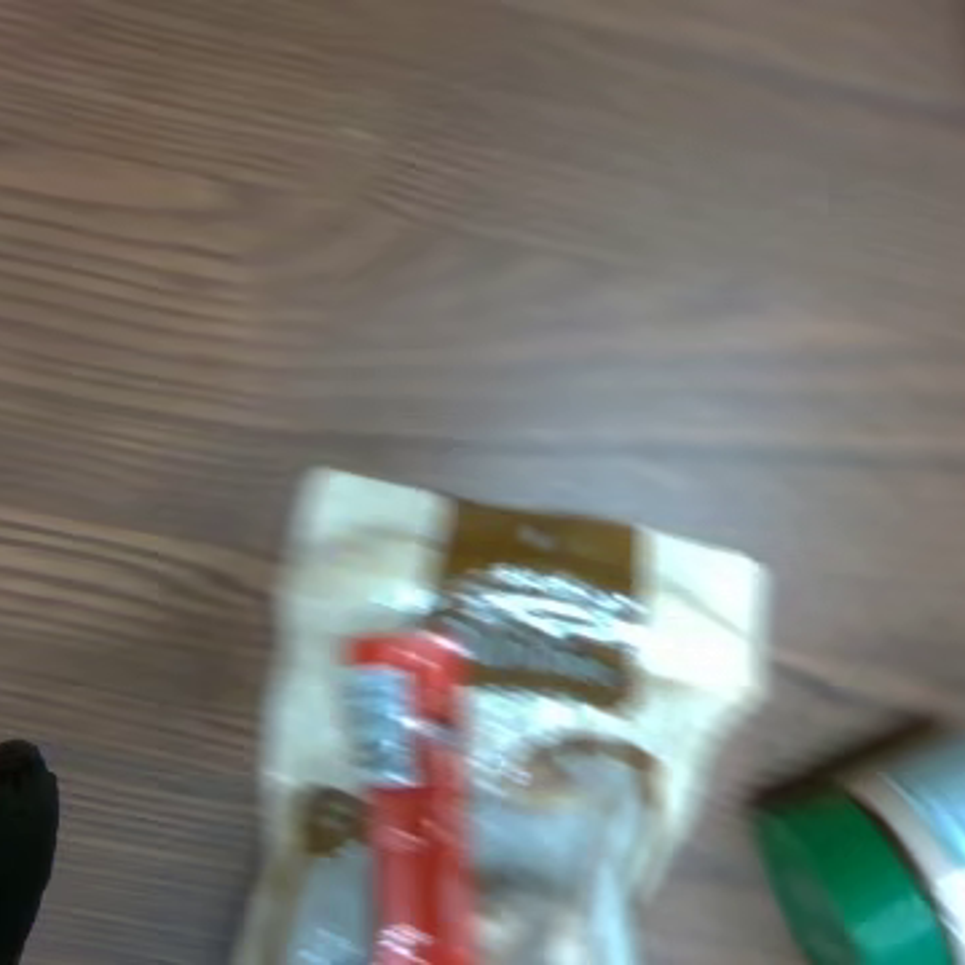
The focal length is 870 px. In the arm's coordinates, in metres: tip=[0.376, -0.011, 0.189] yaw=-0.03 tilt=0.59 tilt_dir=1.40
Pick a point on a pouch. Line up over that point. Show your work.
Pouch: pixel (502, 725)
Where the gripper would land: (446, 669)
Error right in the picture ≈ 0.018 m
Error up in the picture ≈ -0.016 m
Picture right, in the arm's axes = (cos(yaw), sin(yaw)) = (cos(-0.03), sin(-0.03)) = (1.000, -0.030)
Picture up, in the arm's axes = (-sin(yaw), cos(yaw)) = (0.030, 1.000)
Move = error right * picture right + error up * picture up = 0.018 * (1.000, -0.030) + (-0.016) * (0.030, 1.000) = (0.018, -0.017) m
Target = tip + move = (0.376, -0.011) + (0.018, -0.017) = (0.394, -0.028) m
Length of the move = sqrt(0.018^2 + (-0.017)^2) = 0.025 m
Lined up before moving (within 0.02 m)? 0.025 >= 0.02, so no
